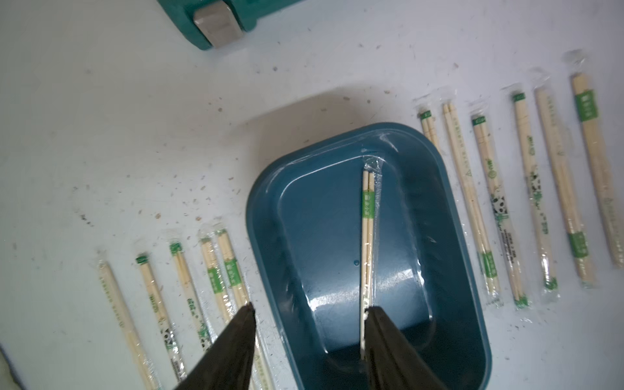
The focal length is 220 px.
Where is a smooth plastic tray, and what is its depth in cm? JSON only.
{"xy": [304, 203], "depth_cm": 23.3}
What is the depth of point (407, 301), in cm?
24.1
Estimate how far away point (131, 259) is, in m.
0.245
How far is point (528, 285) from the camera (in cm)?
24.1
